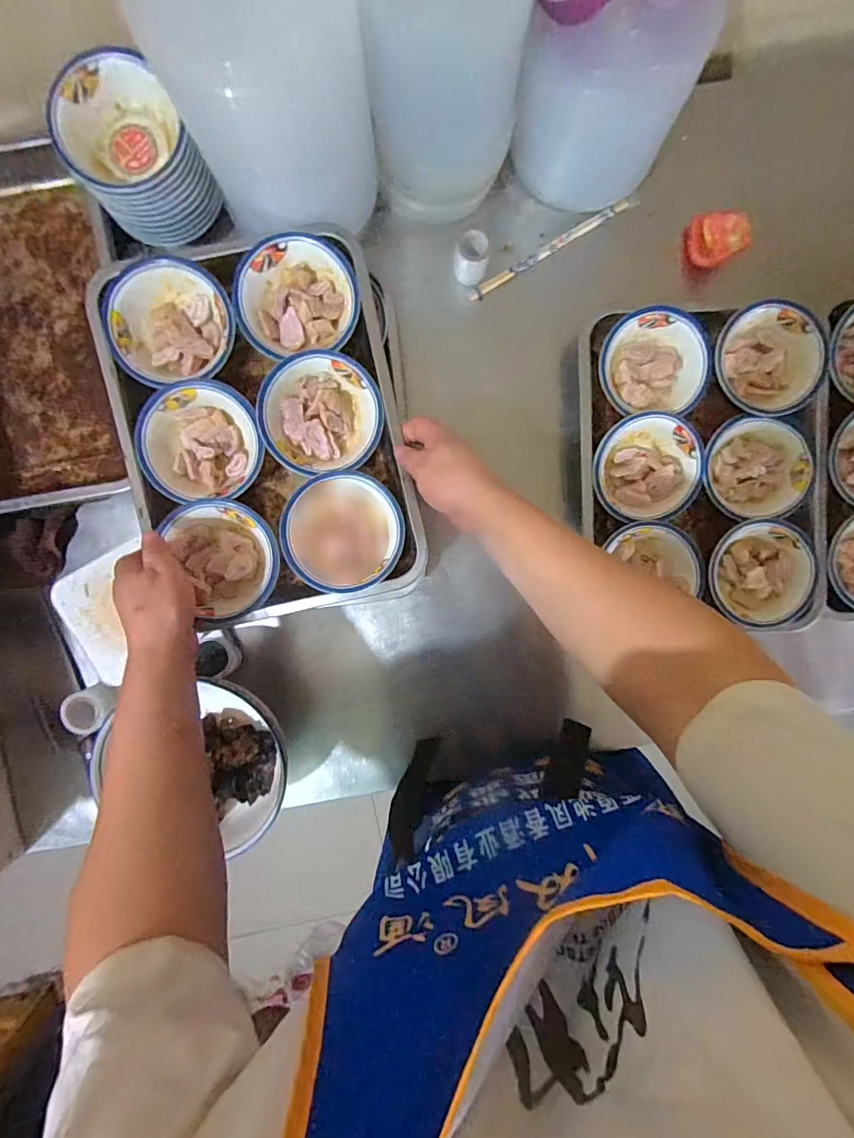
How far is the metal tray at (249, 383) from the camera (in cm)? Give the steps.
Edges: (220, 235), (297, 612)
True size ~ 41.2 cm
Apparent size = sqrt((297 - 220)**2 + (612 - 235)**2) = 385 px
Focal length ~ 470 px
Depth = focal length * true size / apparent size = 470 * 41.2 / 385 = 50.3 cm
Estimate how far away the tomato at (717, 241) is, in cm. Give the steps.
Edges: (682, 241), (751, 241)
True size ~ 8.0 cm
Apparent size = 751 - 682 = 69 px
Depth = focal length * true size / apparent size = 470 * 8.0 / 69 = 54.5 cm
